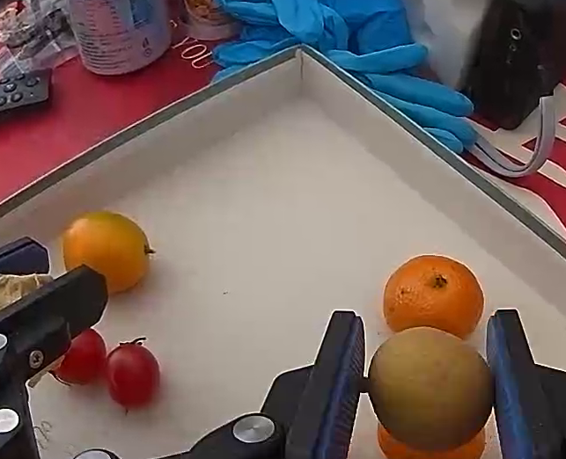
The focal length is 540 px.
- camera distance: pixel (171, 243) less than pixel (115, 255)? True or false?
- False.
- depth of pixel (327, 241)
(in cm)
- 24.0 centimeters.
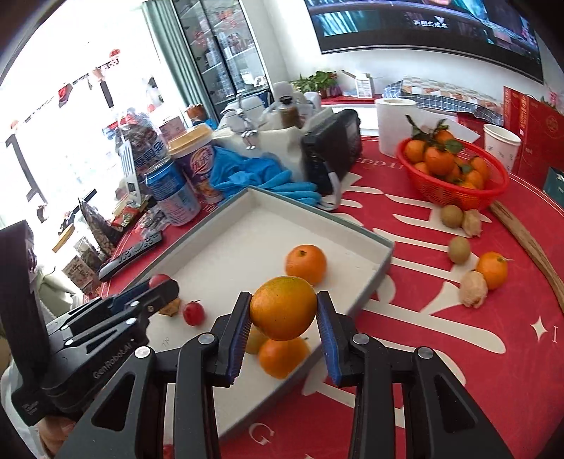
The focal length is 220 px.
- camera distance: pixel (360, 88) less than pixel (339, 153)? True or false?
- False.
- depth of pixel (303, 315)
(in cm)
- 10.2 centimeters.
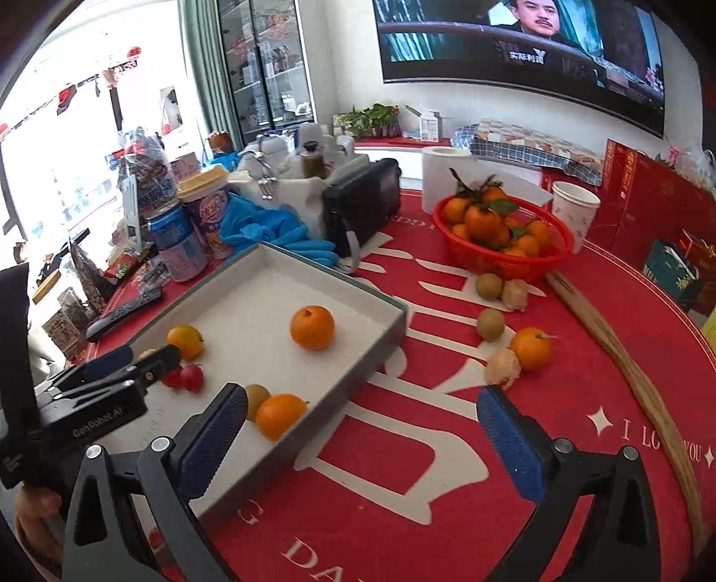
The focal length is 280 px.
- camera distance: pixel (180, 150) less than pixel (269, 146)? True or false?
- False.
- depth of pixel (421, 146)
(in cm)
- 140.2 centimeters.
